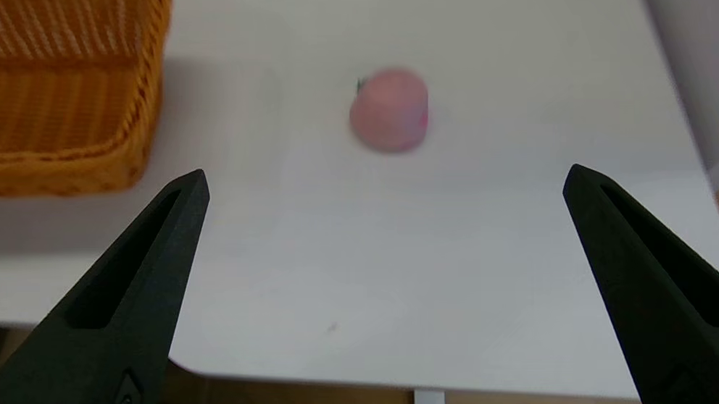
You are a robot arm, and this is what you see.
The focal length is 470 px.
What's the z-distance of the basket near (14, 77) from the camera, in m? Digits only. 0.410
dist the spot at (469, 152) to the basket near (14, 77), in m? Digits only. 0.408
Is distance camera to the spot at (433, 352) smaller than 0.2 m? no
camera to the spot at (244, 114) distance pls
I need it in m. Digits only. 0.395
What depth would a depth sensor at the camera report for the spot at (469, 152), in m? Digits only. 0.379
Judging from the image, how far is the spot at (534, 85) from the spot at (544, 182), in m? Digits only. 0.101
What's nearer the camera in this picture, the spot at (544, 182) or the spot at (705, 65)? spot at (544, 182)
